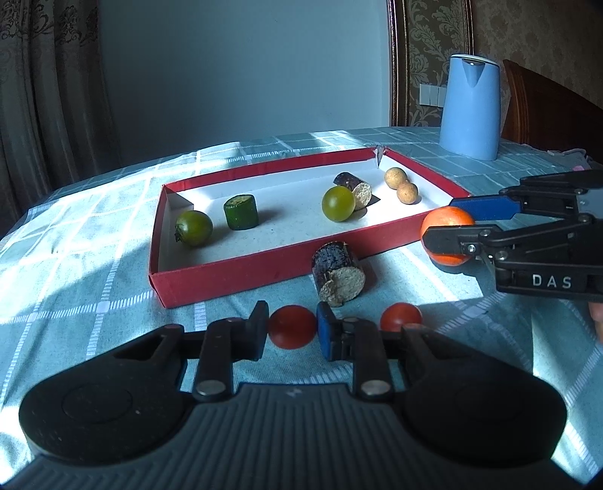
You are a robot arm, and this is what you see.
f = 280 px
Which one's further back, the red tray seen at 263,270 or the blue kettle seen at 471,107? I think the blue kettle.
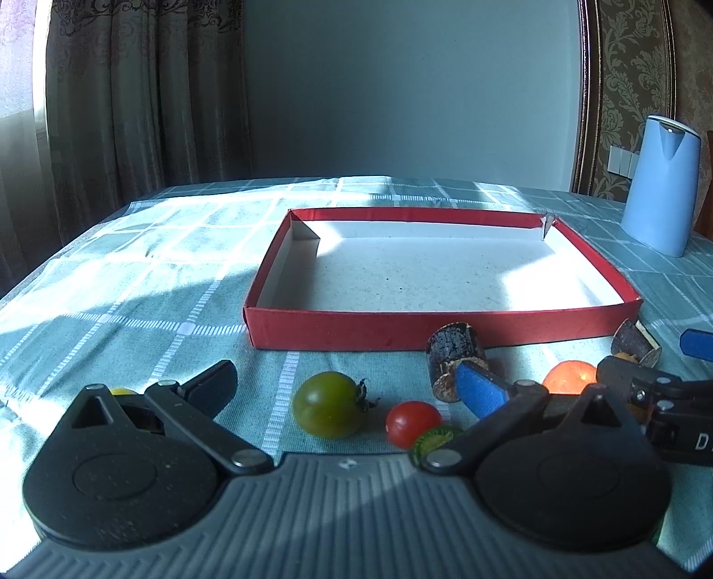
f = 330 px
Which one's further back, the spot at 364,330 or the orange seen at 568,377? I think the spot at 364,330.
